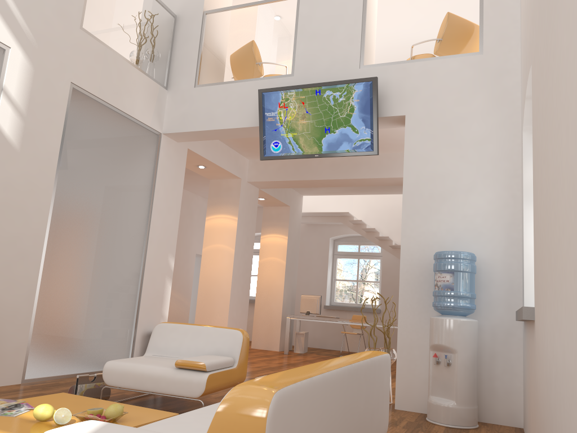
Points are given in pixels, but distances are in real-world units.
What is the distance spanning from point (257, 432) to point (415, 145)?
4352 millimetres

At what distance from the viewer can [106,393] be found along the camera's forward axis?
413 centimetres

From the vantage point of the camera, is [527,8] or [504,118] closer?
[527,8]

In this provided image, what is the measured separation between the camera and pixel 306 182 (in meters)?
8.48

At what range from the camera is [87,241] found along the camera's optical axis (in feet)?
17.7

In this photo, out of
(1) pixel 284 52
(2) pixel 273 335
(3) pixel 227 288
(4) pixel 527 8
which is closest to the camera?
(4) pixel 527 8

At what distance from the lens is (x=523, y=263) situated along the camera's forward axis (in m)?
4.36

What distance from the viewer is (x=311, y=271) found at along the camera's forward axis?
40.0 feet

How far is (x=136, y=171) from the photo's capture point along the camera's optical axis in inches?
241

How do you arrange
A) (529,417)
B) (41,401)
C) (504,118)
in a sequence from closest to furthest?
(41,401) < (529,417) < (504,118)

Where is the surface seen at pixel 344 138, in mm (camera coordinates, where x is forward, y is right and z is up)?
(5440, 604, 850)

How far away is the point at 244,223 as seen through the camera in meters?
8.70

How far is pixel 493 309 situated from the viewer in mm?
4644

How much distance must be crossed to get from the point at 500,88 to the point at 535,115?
7.19 feet

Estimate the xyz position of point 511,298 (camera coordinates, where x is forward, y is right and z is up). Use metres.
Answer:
(4.61, 2.06, -0.76)

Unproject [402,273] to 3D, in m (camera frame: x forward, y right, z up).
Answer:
(5.03, 1.15, -0.57)

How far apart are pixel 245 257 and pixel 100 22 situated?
4476 mm

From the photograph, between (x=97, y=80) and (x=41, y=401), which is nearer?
(x=41, y=401)

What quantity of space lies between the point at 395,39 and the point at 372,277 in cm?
897

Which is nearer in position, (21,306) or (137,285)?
(21,306)

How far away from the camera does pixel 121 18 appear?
588 cm

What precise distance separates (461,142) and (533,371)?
256 cm

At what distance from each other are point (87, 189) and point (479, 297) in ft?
13.6
